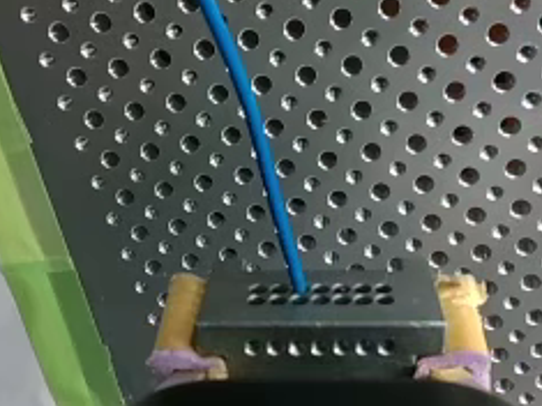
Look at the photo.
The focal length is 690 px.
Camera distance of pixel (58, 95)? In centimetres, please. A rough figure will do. 32 cm
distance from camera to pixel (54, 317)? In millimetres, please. 377 mm
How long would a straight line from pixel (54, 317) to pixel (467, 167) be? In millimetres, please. 228 mm
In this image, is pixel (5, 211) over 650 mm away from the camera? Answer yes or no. No
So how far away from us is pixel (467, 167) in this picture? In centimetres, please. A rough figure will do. 30 cm
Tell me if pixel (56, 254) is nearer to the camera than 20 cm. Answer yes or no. No
